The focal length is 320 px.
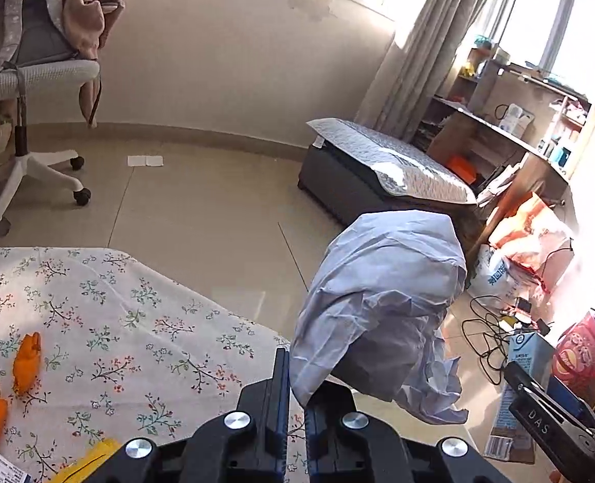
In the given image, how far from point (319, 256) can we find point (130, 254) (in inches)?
24.32

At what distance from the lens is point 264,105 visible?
1.653 meters

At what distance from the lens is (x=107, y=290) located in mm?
376

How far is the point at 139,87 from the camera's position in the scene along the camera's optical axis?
4.487ft

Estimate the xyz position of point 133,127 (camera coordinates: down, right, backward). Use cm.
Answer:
(-63.7, -86.4, -146.0)

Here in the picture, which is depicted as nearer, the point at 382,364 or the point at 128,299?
the point at 382,364

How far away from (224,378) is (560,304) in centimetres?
150.5

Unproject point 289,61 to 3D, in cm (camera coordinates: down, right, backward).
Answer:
(-98.4, -4.3, -153.0)

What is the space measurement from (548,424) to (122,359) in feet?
1.317

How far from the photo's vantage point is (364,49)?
1569 mm

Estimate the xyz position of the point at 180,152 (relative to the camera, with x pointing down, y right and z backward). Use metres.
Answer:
(-0.460, -0.583, -1.488)

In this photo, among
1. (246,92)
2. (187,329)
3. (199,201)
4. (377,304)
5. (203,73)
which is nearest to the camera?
(377,304)

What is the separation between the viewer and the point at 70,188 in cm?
87.1

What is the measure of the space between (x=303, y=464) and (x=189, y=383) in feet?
0.494

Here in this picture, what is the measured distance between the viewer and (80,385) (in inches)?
10.08

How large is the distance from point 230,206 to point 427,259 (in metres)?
1.145

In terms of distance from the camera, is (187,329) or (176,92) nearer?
(187,329)

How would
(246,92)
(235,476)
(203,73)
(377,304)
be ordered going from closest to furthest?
(235,476)
(377,304)
(203,73)
(246,92)

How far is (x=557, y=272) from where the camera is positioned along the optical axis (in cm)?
109.4

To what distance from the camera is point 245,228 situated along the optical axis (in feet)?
3.590

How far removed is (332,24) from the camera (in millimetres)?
1445

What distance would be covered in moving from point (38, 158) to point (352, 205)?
1.223 metres
